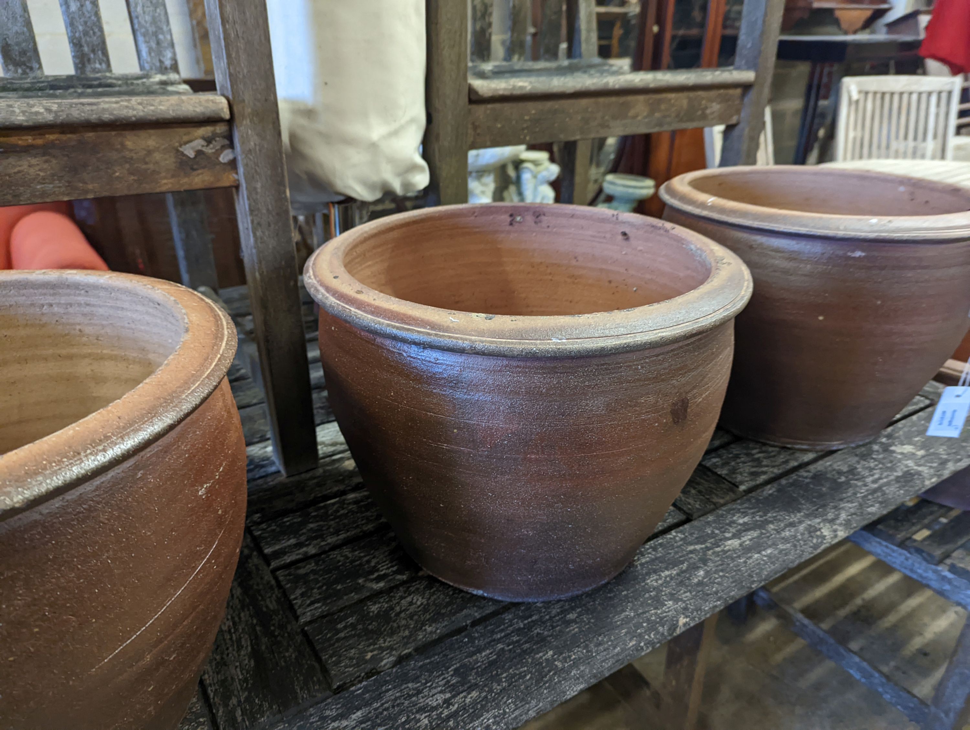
Of the point at (229, 7) and the white wooden chair located at (896, 117), the camera is farther from the white wooden chair located at (896, 117).
In camera coordinates, the point at (751, 466) has a depth of 1.65 meters.
The point at (24, 560) sits 0.84 meters from the camera.
In this image, the depth of the point at (430, 127) is roughly 1.65 meters.
